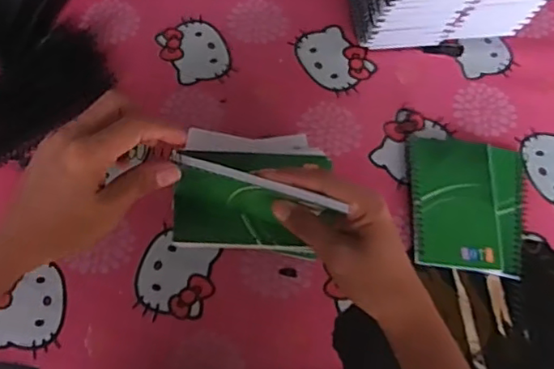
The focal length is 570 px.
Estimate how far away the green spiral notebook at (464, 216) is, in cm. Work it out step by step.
Edge pixels: (464, 140), (464, 270)
True span ≈ 13.0 cm
Span in pixels = 270 - 140 = 130 px
Depth = focal length · true span / span in pixels = 570 · 13.0 / 130 = 57.0 cm
